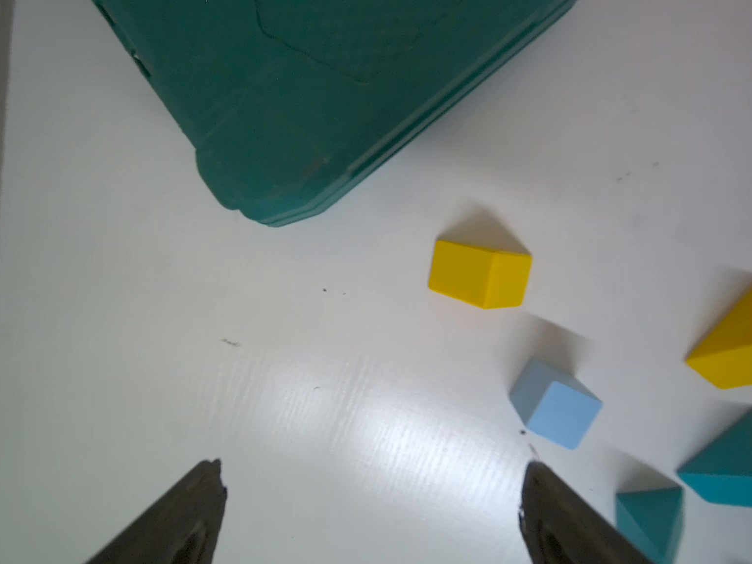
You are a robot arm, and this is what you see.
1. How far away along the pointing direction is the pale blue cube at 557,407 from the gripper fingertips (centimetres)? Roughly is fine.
6 cm.
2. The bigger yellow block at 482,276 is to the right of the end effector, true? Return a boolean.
True
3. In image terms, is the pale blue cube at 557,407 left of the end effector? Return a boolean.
False
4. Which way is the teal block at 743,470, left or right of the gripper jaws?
It's right for the teal block at 743,470.
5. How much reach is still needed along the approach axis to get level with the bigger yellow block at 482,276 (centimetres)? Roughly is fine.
Around 9 cm forward.
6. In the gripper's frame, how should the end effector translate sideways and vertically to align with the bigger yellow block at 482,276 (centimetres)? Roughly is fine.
Move the gripper 6 cm right and 2 cm up.
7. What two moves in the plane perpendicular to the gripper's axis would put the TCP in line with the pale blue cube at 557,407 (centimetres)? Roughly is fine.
The alignment correction needed for the pale blue cube at 557,407 in the gripper's frame is 10 cm right and 4 cm down.
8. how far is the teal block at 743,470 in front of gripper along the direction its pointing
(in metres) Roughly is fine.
Roughly 0.06 m ahead of the tips.
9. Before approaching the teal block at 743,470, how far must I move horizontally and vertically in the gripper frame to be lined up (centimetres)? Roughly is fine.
To line the gripper up with the teal block at 743,470 in its own frame, it should move 20 cm right and 7 cm down.
